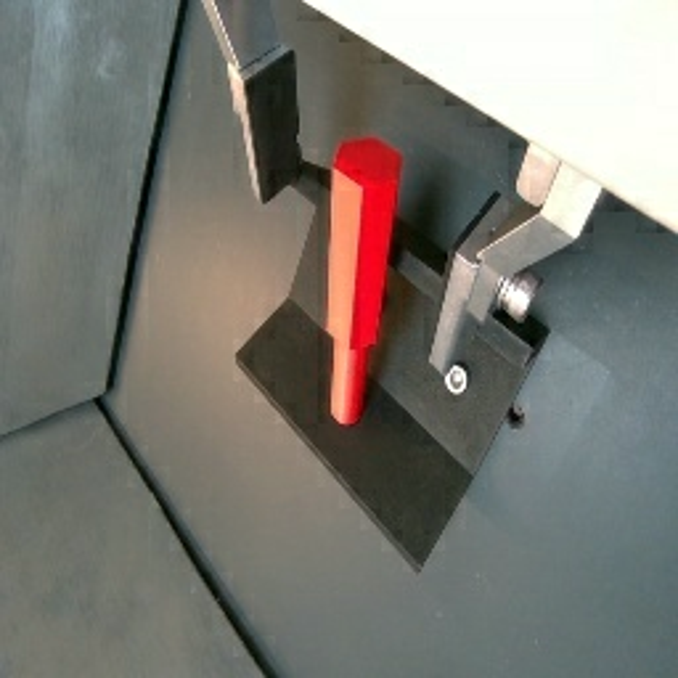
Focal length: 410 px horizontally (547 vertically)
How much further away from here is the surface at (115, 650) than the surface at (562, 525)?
113 mm
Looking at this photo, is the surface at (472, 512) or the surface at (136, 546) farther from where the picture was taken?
the surface at (136, 546)
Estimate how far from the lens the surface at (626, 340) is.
155 mm
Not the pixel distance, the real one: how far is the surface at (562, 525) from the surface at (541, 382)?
46 mm
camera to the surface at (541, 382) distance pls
172 mm
